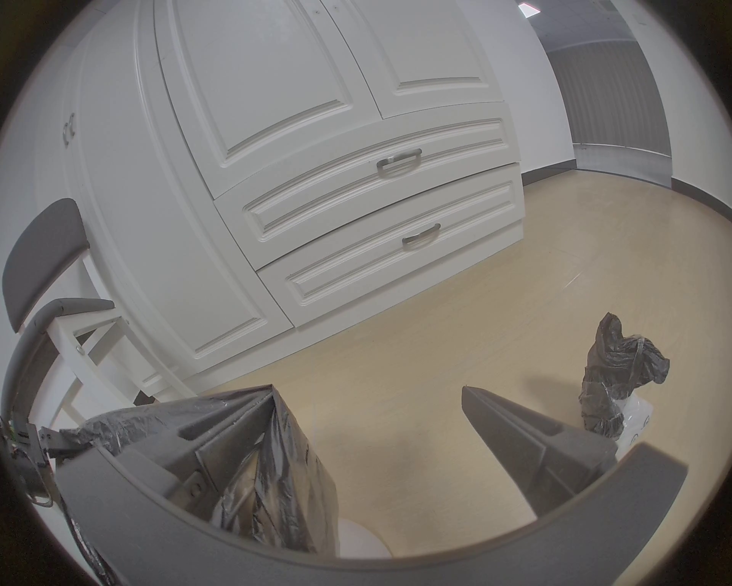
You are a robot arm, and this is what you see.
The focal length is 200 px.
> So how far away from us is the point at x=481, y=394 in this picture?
7.6 centimeters.
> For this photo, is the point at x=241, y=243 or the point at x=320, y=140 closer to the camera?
The point at x=320, y=140.
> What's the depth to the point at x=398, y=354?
41.8 centimeters.
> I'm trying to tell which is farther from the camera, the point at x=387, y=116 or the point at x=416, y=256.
The point at x=416, y=256.
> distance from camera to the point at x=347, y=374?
42.2 centimeters.
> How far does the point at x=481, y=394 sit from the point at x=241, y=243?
47.4 centimeters.
